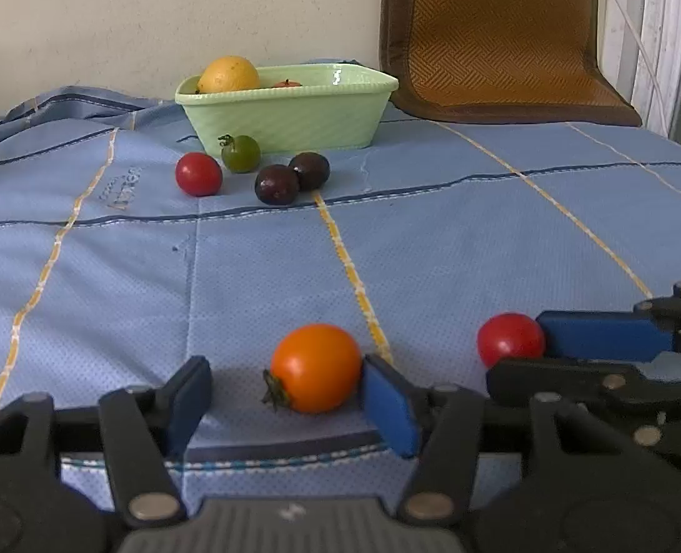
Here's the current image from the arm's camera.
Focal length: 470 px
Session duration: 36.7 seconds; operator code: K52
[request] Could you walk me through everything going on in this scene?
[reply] A dark gripper with blue pads is around an orange tomato-like fruit with a green stem, while another gripper at the right is by a small red one. Farther back on a blue cloth with yellow and dark lines are a red, a green and two dark round fruits. Behind them sits a pale green container holding a yellow-orange fruit and something reddish, with a brown woven panel to its right.
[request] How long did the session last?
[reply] The session lasted 36.7 seconds.
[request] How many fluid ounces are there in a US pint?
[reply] There are 16 US fluid ounces in a US pint.
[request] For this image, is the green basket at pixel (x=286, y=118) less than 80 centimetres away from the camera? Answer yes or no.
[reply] yes
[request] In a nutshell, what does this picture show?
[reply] It shows robot grippers near small, colorful round fruits on a blue cloth, with a pale green container of fruit behind them.
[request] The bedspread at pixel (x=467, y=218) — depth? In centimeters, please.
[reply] 26.9 centimetres
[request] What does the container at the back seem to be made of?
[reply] It seems to be made of plastic.
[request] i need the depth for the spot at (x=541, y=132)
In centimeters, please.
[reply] 43.0 centimetres
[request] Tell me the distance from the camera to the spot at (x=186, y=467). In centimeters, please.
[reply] 13.5 centimetres
